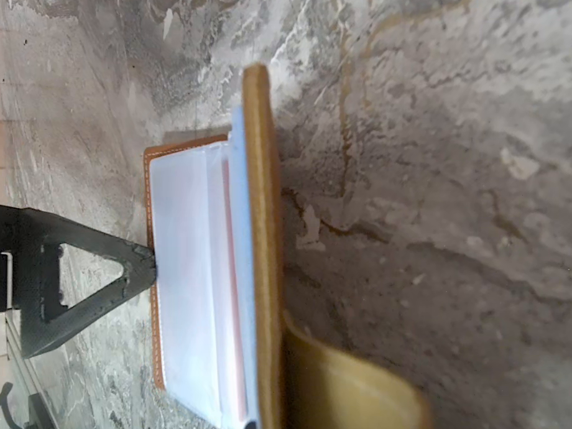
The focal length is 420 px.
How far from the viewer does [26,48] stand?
1.306 ft

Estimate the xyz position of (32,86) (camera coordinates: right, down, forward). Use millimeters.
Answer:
(-246, -116, 393)

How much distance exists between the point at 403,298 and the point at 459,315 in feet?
0.046

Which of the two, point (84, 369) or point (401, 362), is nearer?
point (401, 362)

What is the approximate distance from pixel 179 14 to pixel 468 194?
0.142 meters

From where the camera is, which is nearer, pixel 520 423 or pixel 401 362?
pixel 520 423

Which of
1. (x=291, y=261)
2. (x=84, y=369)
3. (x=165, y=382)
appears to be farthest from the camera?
(x=84, y=369)

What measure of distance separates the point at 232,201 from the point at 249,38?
53 mm

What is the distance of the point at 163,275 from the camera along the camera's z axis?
0.185m

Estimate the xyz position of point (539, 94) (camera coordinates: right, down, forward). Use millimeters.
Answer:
(48, -21, 80)

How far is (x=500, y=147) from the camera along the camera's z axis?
0.282ft

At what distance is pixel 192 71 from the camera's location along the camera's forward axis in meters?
0.172

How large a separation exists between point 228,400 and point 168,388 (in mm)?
51

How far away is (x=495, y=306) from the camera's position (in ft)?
0.293

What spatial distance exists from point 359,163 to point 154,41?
133 mm

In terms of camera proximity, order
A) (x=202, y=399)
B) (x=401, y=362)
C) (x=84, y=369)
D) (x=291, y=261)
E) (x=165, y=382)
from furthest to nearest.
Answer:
1. (x=84, y=369)
2. (x=165, y=382)
3. (x=202, y=399)
4. (x=291, y=261)
5. (x=401, y=362)

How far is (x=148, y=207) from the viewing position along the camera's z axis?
0.657 ft

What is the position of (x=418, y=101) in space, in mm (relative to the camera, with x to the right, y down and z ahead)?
(31, -25, 98)

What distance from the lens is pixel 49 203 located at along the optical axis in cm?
37.4

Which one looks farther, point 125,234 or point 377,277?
point 125,234

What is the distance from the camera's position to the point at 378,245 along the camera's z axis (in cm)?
11.0

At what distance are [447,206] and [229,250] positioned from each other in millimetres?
74

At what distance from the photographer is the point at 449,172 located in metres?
0.094
